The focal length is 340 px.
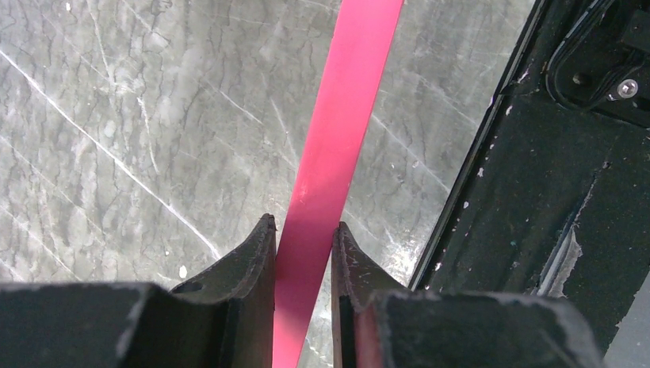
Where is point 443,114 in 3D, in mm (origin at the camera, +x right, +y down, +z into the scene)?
(69, -40, 198)

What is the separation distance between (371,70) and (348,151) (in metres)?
0.029

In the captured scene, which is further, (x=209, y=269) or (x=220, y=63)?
(x=220, y=63)

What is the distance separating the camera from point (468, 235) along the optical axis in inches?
8.05

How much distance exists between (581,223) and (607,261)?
0.028m

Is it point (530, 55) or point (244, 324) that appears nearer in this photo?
point (244, 324)

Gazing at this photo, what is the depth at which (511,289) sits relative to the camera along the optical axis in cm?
20.6

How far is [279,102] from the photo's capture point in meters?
0.201

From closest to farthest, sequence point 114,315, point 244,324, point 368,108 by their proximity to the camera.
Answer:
point 114,315 → point 244,324 → point 368,108

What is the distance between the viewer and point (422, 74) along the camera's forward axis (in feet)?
0.644

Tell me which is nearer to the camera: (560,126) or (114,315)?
(114,315)

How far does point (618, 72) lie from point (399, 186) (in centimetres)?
12.9

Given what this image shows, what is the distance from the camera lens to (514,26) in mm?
192

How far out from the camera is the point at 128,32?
7.89 inches

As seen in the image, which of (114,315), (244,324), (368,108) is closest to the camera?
(114,315)

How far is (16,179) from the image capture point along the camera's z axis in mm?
213

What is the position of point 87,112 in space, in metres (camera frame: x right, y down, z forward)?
(-0.145, -0.044, 0.206)

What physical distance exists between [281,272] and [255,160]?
0.088 m

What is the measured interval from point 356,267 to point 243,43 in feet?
0.520

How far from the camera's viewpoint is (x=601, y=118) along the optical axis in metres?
0.191

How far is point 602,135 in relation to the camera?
7.58 inches

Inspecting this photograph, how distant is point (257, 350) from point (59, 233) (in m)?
0.198

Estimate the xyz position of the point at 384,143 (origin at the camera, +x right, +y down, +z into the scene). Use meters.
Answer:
(0.035, -0.024, 0.201)
